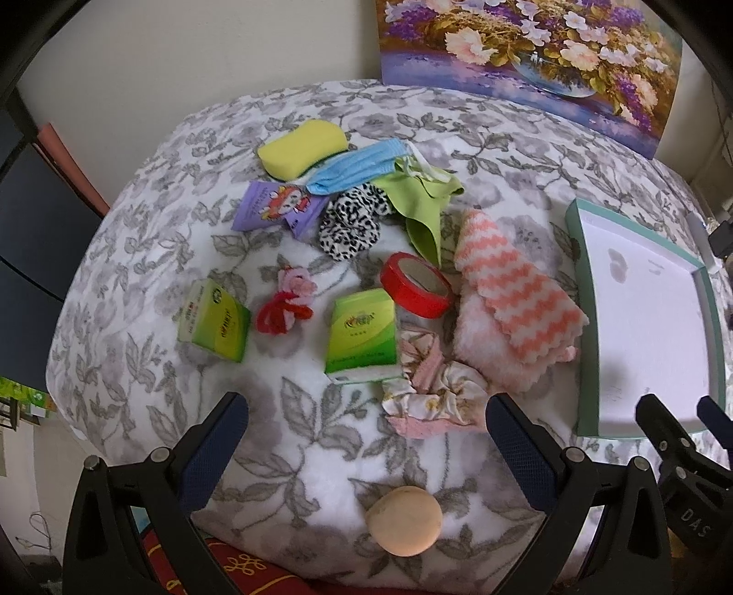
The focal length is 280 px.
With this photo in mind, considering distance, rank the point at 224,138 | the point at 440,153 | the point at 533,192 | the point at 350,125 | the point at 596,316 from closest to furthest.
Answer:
the point at 596,316
the point at 533,192
the point at 440,153
the point at 350,125
the point at 224,138

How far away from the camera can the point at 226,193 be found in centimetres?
30.6

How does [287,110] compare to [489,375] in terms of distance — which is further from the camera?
[287,110]

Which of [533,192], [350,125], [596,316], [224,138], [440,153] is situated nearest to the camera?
[596,316]

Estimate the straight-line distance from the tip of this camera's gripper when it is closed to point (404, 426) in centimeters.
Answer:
7.3

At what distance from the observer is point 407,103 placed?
339 mm

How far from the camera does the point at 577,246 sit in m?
0.218

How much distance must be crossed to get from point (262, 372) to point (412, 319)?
133 millimetres

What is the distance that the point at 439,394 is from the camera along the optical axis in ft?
0.592

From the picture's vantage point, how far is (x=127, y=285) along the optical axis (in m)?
0.280

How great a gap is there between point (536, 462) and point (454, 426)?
11.1 cm

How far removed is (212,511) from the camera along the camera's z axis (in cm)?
17.8

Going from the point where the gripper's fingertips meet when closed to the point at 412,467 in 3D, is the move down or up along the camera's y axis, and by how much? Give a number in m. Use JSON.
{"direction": "down", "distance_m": 0.080}

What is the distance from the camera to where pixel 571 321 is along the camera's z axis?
0.164 meters

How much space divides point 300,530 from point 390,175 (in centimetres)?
32.0

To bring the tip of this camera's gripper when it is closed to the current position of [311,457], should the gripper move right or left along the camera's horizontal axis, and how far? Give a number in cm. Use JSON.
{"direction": "left", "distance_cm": 4.1}

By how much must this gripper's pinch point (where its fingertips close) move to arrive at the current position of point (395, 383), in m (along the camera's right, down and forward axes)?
(0.021, 0.012, 0.057)

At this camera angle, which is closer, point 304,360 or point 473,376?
point 473,376

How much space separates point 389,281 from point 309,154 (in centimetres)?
20.2

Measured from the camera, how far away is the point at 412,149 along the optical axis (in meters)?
0.227

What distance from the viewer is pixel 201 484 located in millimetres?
64

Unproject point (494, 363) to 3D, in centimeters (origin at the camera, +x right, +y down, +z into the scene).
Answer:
(8.9, 3.4, 17.8)

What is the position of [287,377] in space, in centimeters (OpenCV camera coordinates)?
(-6.4, 5.2, 22.1)

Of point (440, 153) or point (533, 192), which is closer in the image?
point (533, 192)

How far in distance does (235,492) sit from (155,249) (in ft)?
1.026

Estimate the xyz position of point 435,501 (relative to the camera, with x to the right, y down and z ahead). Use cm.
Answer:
(5.0, 13.3, 16.4)

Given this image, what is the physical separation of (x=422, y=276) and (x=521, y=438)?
6.23 inches
